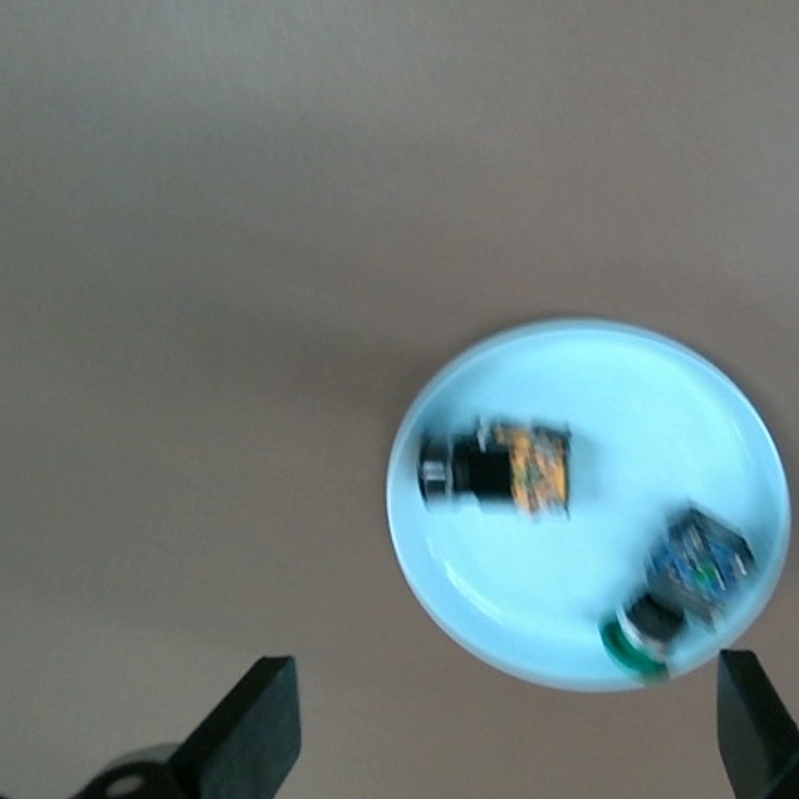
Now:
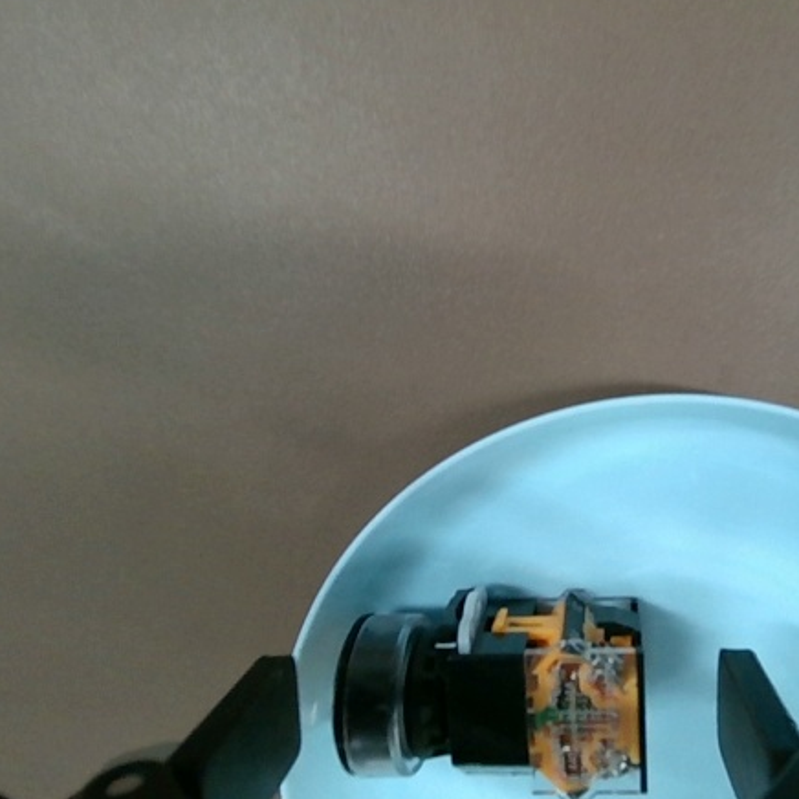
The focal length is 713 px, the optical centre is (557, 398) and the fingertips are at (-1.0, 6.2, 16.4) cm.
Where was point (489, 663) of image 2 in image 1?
[495, 456]
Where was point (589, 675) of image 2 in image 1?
[543, 463]
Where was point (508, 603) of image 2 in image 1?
[503, 426]
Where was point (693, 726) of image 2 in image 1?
[596, 492]
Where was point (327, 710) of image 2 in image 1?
[411, 480]
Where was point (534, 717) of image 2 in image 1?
[515, 482]
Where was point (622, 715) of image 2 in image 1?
[557, 483]
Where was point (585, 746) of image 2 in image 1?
[540, 497]
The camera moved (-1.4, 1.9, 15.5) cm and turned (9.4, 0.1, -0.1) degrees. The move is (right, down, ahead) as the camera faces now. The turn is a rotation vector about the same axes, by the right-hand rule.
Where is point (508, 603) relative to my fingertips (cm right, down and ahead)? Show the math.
Same point in image 1: (503, 426)
Lens distortion: small
Corrected for the turn = (503, 426) rotated by (-9.4, -0.1, 0.1) degrees = (500, 545)
Parallax in y = 545 - 603 = -58 px
Pixels from centre = 545 - 398 = 147 px
Depth = (focal length * move down - pixels from centre * move ahead) / parallax = (713 * 1.9 - 147 * 15.5) / (-58) = (1354.7 - 2278.5) / (-58) = -923.8 / (-58) = 15.9 cm
Right of the camera = (x - centre x) * depth / focal length = (508 - 557) * 15.9 / 713 = -1.1 cm
Down from the camera = (y - centre y) * depth / focal length = (603 - 398) * 15.9 / 713 = 4.6 cm
From the fingertips = (right, down, depth) - fingertips = (-1.1, 4.6, 15.9) - (-1.0, 6.2, 16.4) = (-0.1, -1.6, -0.5) cm
Between the fingers? maybe
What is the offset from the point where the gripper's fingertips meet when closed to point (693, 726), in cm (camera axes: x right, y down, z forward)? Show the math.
Same point in image 1: (596, 492)
Lens distortion: small
Corrected for the turn = (596, 492) rotated by (-9.4, -0.1, 0.1) degrees = (596, 615)
Parallax in y = 615 - 726 = -111 px
Pixels from centre = 615 - 398 = 217 px
Depth = (focal length * move down - pixels from centre * move ahead) / parallax = (713 * 1.9 - 217 * 15.5) / (-111) = (1354.7 - 3363.5) / (-111) = -2008.8 / (-111) = 18.1 cm
Right of the camera = (x - centre x) * depth / focal length = (693 - 557) * 18.1 / 713 = 3.5 cm
Down from the camera = (y - centre y) * depth / focal length = (726 - 398) * 18.1 / 713 = 8.3 cm
From the fingertips = (right, down, depth) - fingertips = (3.5, 8.3, 18.1) - (-1.0, 6.2, 16.4) = (4.5, 2.1, 1.7) cm
Between the fingers? no
